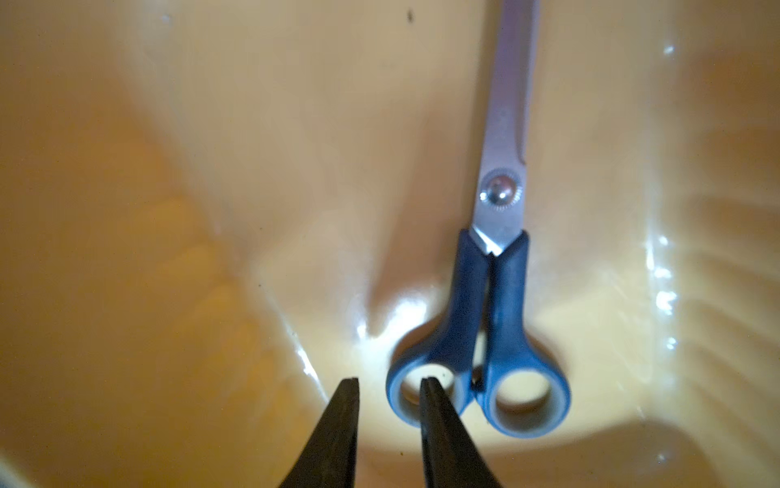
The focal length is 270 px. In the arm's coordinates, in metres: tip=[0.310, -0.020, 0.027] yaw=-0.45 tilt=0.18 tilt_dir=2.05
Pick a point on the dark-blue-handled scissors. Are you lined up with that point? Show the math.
Dark-blue-handled scissors: at (491, 258)
Spot straight below the gripper: (392, 361)
Error right in the image ≈ 0.033 m
Error up in the image ≈ 0.044 m
Image right, in the arm's axes = (cos(yaw), sin(yaw)) = (cos(-0.45), sin(-0.45)) = (0.900, -0.435)
Image up, in the arm's axes = (-sin(yaw), cos(yaw)) = (0.435, 0.900)
Move = error right · image right + error up · image up = 0.033 · (0.900, -0.435) + 0.044 · (0.435, 0.900) = (0.049, 0.025) m
New position = tip + move = (0.310, -0.020) + (0.049, 0.025) = (0.359, 0.005) m
Length of the move = √(0.049² + 0.025²) = 0.055 m
Lined up (within 0.02 m)? 0.055 ≥ 0.02, so no
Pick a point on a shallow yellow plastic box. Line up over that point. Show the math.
Shallow yellow plastic box: at (239, 149)
Spot straight below the gripper: (392, 361)
Error right in the image ≈ -0.053 m
Error up in the image ≈ 0.075 m
Image right, in the arm's axes = (cos(yaw), sin(yaw)) = (cos(-0.45), sin(-0.45)) = (0.900, -0.435)
Image up, in the arm's axes = (-sin(yaw), cos(yaw)) = (0.435, 0.900)
Move = error right · image right + error up · image up = -0.053 · (0.900, -0.435) + 0.075 · (0.435, 0.900) = (-0.015, 0.091) m
New position = tip + move = (0.310, -0.020) + (-0.015, 0.091) = (0.295, 0.071) m
Length of the move = √((-0.015)² + 0.091²) = 0.092 m
Lined up before the move (within 0.02 m)? 0.092 ≥ 0.02, so no
